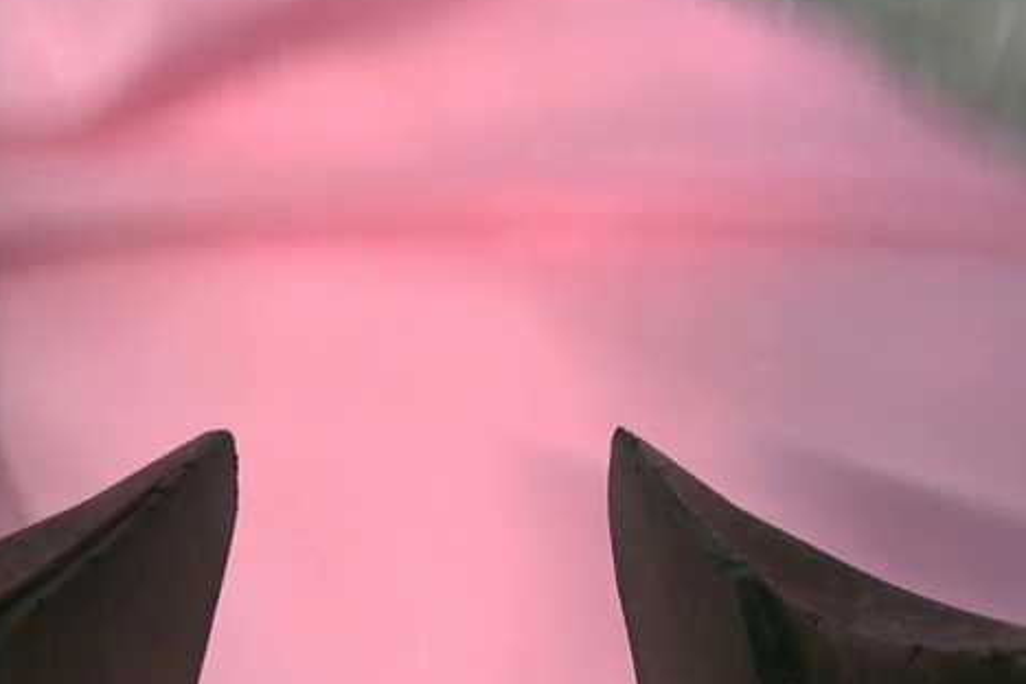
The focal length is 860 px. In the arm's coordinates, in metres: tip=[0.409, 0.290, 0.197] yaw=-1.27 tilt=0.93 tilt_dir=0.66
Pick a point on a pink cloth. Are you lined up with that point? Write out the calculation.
Pink cloth: pixel (391, 187)
Spot straight below the gripper: (567, 412)
Gap right in the picture ~ -0.054 m
Gap up in the picture ~ 0.062 m
Picture right, in the arm's axes = (cos(yaw), sin(yaw)) = (cos(-1.27), sin(-1.27)) = (0.296, -0.955)
Picture up, in the arm's axes = (-sin(yaw), cos(yaw)) = (0.955, 0.296)
Move = gap right * picture right + gap up * picture up = -0.054 * (0.296, -0.955) + 0.062 * (0.955, 0.296) = (0.043, 0.070) m
Goal = tip + move = (0.409, 0.290) + (0.043, 0.070) = (0.452, 0.360) m
Distance to move = sqrt(0.043**2 + 0.070**2) = 0.082 m
Lined up (within 0.02 m)? 0.082 >= 0.02, so no
